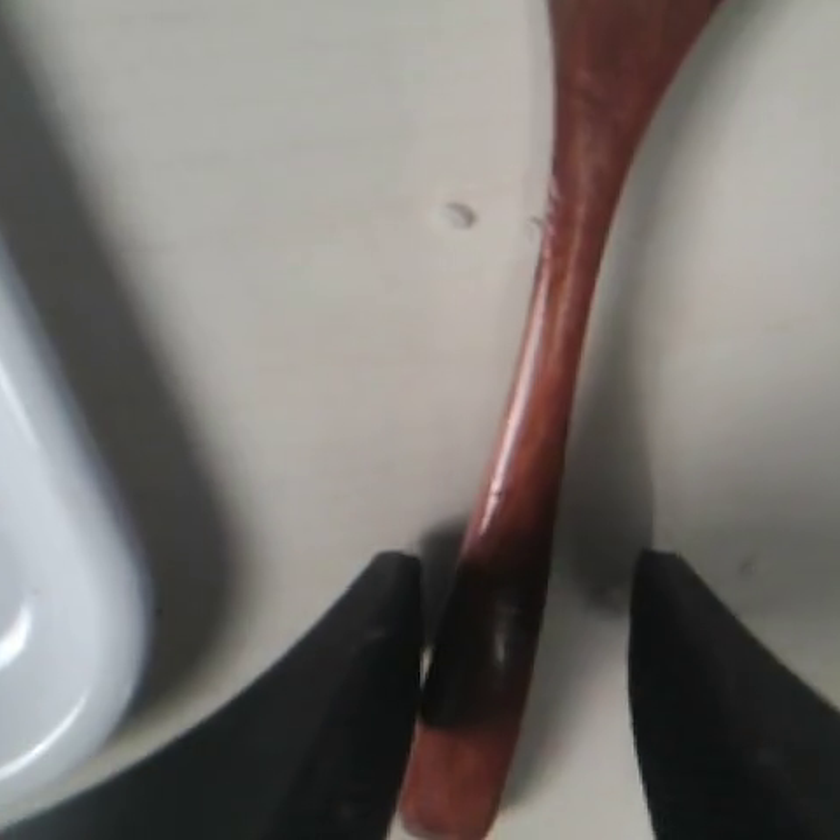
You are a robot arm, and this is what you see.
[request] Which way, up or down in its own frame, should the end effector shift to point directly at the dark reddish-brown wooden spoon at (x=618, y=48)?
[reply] In the gripper's frame, pointing straight at the dark reddish-brown wooden spoon at (x=618, y=48) requires the gripper to move up.
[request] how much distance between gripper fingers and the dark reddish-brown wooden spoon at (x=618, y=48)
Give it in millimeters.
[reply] About 74 mm from the dark reddish-brown wooden spoon at (x=618, y=48).
